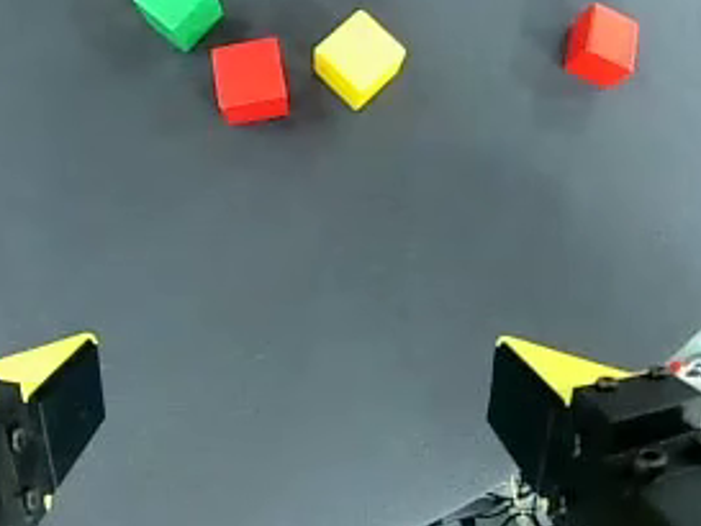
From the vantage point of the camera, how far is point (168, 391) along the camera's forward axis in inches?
9.90

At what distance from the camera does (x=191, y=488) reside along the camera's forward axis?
0.828 ft

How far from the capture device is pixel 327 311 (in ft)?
0.84

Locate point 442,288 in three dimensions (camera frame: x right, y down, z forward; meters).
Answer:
(0.045, 0.013, 0.260)

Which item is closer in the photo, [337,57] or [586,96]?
[337,57]

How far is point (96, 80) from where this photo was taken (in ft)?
0.81

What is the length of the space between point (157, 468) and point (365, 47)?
0.23 m

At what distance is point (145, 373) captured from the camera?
0.25m

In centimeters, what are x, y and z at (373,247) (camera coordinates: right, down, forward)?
(1.1, -0.7, 25.8)

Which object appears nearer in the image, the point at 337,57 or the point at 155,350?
the point at 337,57

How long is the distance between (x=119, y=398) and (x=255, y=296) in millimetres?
89

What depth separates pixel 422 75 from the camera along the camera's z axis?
0.855ft

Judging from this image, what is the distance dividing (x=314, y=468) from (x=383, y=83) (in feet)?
0.63

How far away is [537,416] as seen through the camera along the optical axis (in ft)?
0.32

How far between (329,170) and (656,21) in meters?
0.23

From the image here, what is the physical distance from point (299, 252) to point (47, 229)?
0.429 ft

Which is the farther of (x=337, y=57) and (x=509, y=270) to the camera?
(x=509, y=270)

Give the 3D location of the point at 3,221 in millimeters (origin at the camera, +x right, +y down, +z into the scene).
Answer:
(-183, -14, 245)

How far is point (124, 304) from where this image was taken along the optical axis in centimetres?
25.0

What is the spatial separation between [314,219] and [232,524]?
0.16 m

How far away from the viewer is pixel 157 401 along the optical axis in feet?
0.82
